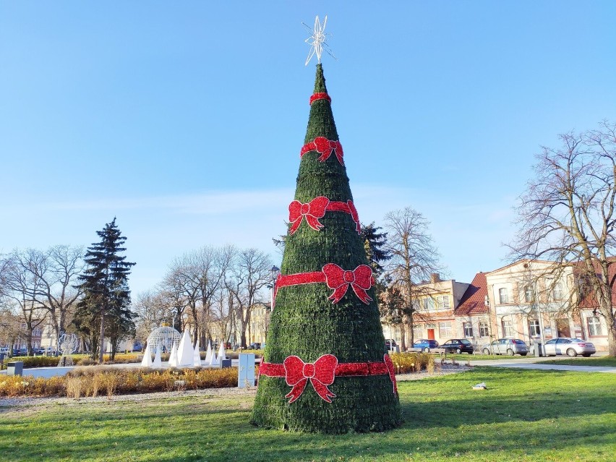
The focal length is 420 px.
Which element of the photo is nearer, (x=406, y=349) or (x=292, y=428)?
(x=292, y=428)

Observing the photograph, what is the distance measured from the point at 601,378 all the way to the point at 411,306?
1409cm

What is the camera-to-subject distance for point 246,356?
15.1 m

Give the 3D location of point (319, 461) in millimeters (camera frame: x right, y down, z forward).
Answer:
(156, 3014, 5461)

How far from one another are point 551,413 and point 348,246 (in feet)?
19.3

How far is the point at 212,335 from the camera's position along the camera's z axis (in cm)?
6091

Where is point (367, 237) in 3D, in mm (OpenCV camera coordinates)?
(3747, 409, 26250)

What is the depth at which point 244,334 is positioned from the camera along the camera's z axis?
49.2 m

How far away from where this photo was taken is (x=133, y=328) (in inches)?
1417

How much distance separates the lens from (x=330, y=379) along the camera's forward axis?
6.80 m

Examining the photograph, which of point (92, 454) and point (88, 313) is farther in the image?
point (88, 313)

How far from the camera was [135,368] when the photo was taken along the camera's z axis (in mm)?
19516

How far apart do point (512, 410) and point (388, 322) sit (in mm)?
19125

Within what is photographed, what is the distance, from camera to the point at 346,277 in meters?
7.40

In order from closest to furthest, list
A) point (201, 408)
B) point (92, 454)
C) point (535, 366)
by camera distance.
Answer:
point (92, 454) → point (201, 408) → point (535, 366)

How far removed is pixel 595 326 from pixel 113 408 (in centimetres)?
4073

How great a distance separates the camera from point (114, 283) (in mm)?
32500

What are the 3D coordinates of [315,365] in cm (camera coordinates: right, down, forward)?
(13, 222, 690)

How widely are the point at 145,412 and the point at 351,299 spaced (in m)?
6.20

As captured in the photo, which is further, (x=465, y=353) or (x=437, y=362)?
(x=465, y=353)

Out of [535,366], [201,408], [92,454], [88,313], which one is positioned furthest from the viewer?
[88,313]

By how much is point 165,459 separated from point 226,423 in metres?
2.35

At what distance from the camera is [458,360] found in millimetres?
26766
